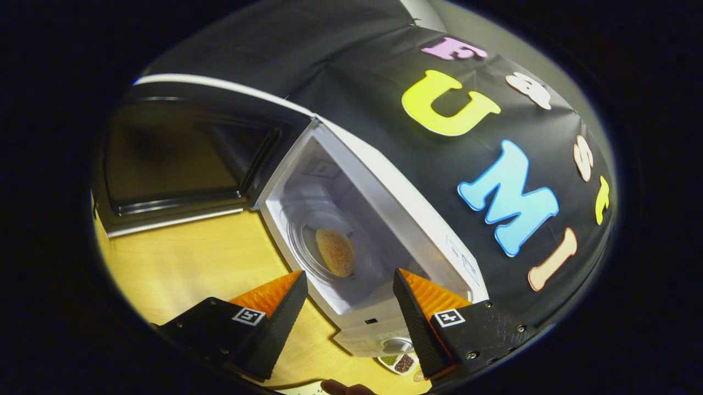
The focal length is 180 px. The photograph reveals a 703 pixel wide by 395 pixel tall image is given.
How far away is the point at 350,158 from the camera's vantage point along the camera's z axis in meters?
0.210

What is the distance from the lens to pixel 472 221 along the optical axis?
439mm

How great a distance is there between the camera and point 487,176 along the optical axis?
41.4 centimetres

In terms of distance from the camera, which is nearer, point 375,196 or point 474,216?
point 375,196

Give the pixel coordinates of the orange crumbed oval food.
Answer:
(335,252)

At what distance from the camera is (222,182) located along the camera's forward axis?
0.705ft

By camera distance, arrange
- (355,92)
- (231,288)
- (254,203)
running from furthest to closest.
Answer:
1. (355,92)
2. (254,203)
3. (231,288)

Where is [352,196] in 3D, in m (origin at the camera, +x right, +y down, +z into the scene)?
(0.001, -0.014, 0.492)

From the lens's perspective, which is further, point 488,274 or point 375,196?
point 488,274

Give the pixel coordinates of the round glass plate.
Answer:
(307, 249)

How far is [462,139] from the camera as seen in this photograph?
43.8 cm

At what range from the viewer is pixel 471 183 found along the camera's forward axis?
43.9cm

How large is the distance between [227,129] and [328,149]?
0.139 m

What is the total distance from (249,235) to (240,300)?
0.752ft

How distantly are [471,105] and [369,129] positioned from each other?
0.384 metres

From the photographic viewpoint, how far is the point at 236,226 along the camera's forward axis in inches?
10.50

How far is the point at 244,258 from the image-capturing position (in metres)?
0.236

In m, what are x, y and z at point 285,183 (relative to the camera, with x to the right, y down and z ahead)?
(-0.127, -0.037, 0.311)

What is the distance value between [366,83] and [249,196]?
0.634 meters
